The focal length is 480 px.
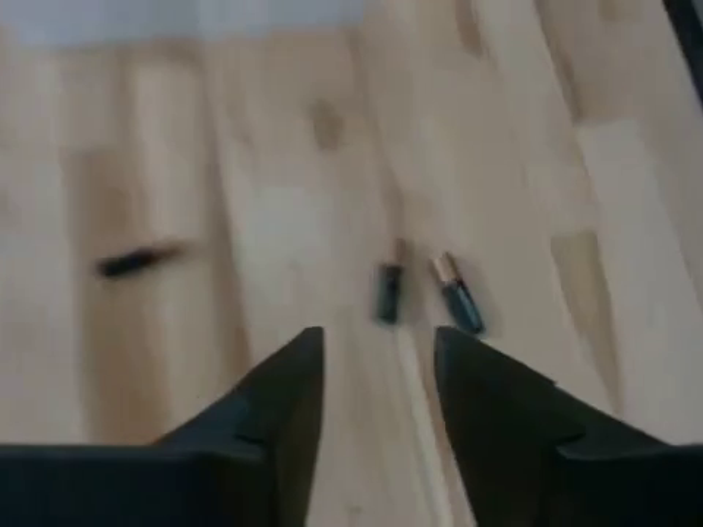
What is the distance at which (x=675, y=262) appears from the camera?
29.0 centimetres

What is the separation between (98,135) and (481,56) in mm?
241

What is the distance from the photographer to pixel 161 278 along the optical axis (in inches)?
10.11

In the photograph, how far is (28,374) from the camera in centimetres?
23.9

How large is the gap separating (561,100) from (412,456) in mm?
238

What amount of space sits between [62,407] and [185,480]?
251 mm

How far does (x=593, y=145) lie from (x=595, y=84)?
1.75 inches

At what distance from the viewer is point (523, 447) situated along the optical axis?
6.7cm

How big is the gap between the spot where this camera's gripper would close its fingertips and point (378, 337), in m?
0.15

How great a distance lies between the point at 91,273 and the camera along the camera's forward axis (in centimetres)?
25.4

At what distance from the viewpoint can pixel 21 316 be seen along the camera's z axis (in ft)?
0.81

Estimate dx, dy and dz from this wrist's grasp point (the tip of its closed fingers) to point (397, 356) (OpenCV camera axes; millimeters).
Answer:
(17, 31, 151)

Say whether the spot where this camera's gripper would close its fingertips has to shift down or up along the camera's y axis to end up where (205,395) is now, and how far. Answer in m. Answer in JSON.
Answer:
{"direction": "down", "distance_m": 0.049}

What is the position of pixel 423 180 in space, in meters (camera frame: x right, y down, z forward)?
(0.043, -0.049, 0.285)

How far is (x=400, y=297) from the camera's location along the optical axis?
0.878 ft

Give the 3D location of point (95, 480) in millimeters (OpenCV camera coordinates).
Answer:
(-19, 16, 34)

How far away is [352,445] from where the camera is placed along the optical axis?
24.8cm

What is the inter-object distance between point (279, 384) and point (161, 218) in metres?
0.22

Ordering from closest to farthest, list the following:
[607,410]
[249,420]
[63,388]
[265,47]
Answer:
[249,420]
[63,388]
[607,410]
[265,47]

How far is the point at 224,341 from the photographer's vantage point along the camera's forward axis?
0.25 meters

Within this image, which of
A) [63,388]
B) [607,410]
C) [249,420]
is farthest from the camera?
[607,410]

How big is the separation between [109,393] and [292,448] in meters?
0.21

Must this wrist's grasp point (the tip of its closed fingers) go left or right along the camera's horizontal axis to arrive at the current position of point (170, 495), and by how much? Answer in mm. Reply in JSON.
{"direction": "left", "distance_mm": 22}

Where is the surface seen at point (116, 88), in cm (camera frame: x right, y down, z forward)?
(-14.1, -10.5, 27.9)

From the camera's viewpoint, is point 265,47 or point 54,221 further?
point 265,47

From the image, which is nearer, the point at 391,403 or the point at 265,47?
the point at 391,403
